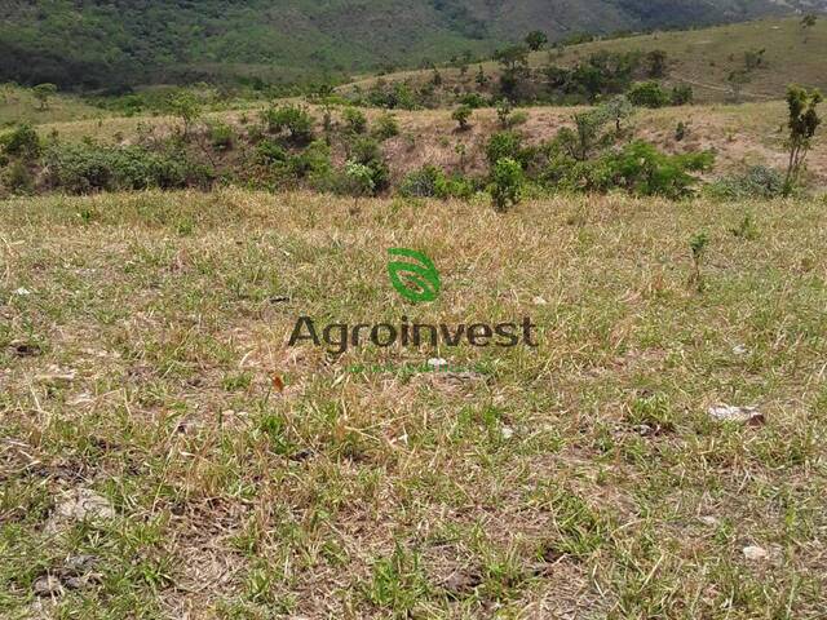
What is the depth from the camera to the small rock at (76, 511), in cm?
249.6
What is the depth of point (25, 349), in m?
3.734
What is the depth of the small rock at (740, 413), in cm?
328.7
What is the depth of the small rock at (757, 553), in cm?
239.1
